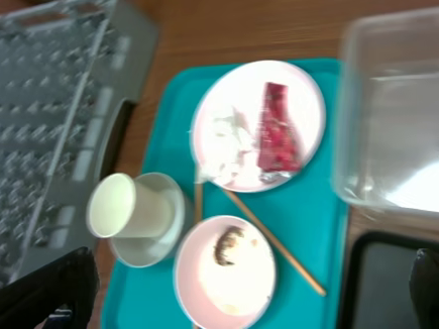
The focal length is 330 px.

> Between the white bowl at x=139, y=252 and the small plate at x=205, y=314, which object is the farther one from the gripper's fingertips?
white bowl
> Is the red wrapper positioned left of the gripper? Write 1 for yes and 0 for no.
0
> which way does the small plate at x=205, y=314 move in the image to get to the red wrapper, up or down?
up
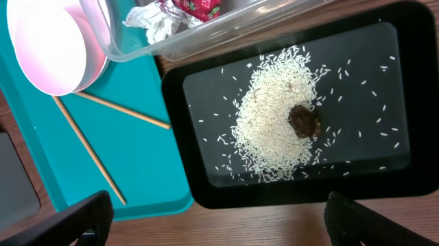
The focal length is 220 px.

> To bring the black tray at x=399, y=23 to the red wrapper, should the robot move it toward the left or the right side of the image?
left
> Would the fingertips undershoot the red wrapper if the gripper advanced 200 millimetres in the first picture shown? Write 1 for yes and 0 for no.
1
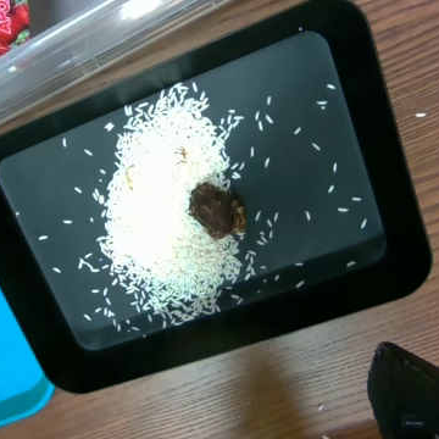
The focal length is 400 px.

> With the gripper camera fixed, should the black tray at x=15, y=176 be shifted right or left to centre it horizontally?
right
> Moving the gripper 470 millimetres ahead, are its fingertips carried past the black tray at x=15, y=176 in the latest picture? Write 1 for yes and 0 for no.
1
